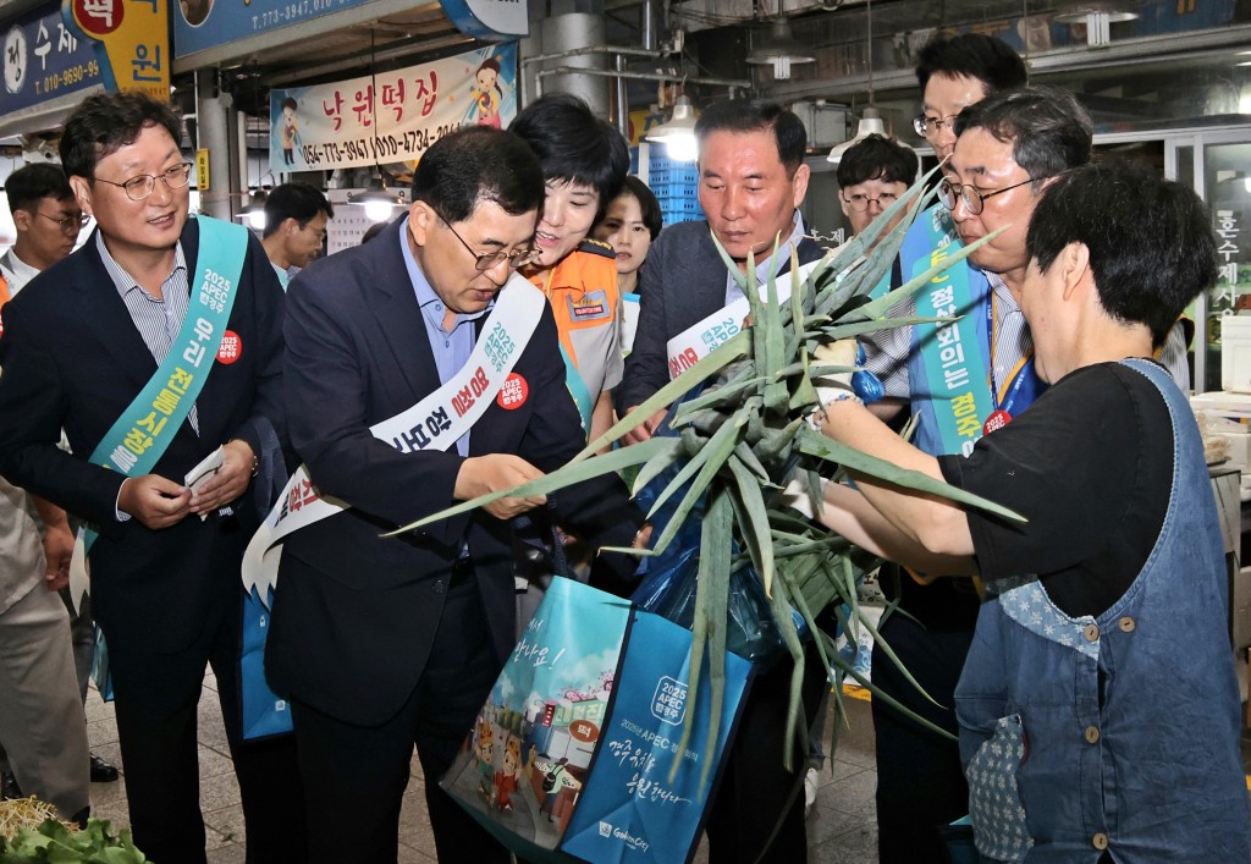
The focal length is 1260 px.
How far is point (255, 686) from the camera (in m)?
2.36
